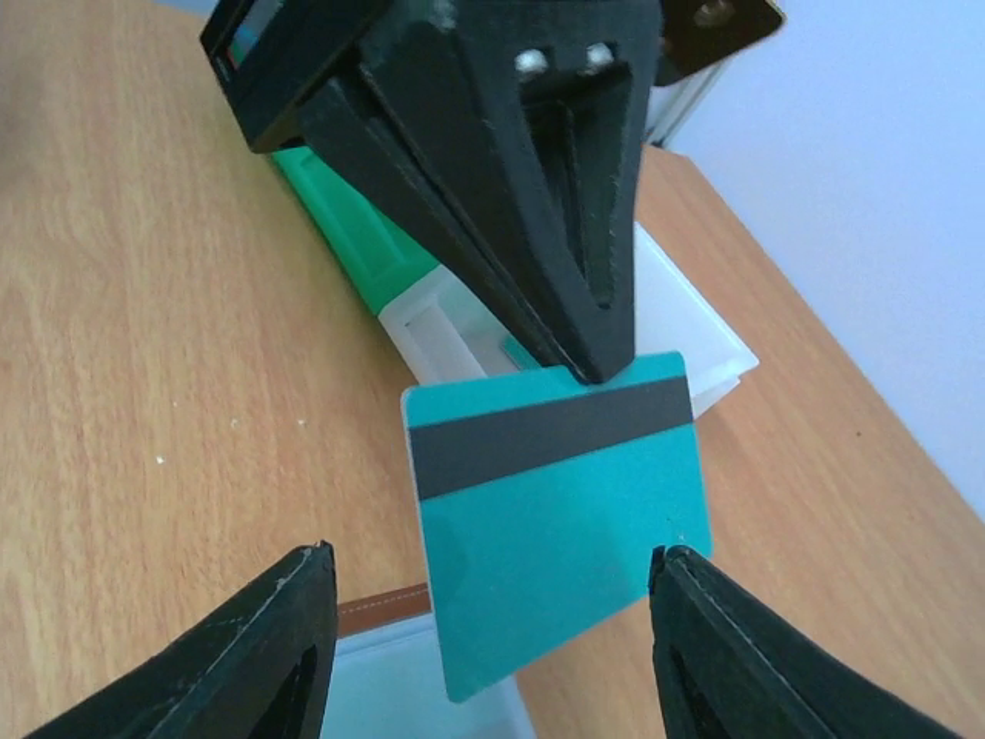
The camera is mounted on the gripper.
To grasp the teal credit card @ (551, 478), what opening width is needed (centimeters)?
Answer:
5.2 centimeters
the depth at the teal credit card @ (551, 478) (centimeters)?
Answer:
11.8 centimeters
